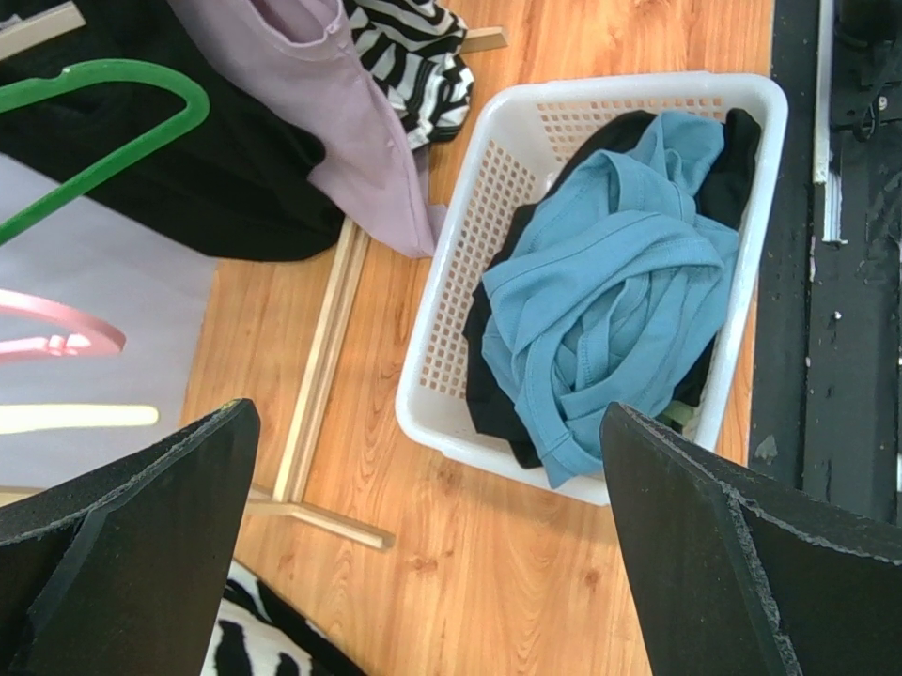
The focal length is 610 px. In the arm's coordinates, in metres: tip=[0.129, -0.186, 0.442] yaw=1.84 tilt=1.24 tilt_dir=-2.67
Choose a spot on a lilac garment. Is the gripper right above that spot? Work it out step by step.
Lilac garment: pixel (275, 43)
Going straight down, the gripper lands at: (692, 504)
Error right in the image ≈ -0.199 m
Error up in the image ≈ 0.309 m
Image right, in the arm's axes = (cos(yaw), sin(yaw)) = (cos(1.84), sin(1.84)) = (-0.266, 0.964)
Image up, in the arm's axes = (-sin(yaw), cos(yaw)) = (-0.964, -0.266)
Move = error right * image right + error up * image up = -0.199 * (-0.266, 0.964) + 0.309 * (-0.964, -0.266) = (-0.245, -0.274) m
Target = tip + move = (0.129, -0.186) + (-0.245, -0.274) = (-0.116, -0.460) m
Length of the move = sqrt((-0.245)^2 + (-0.274)^2) = 0.368 m
Lined up (within 0.02 m)? 0.368 >= 0.02, so no
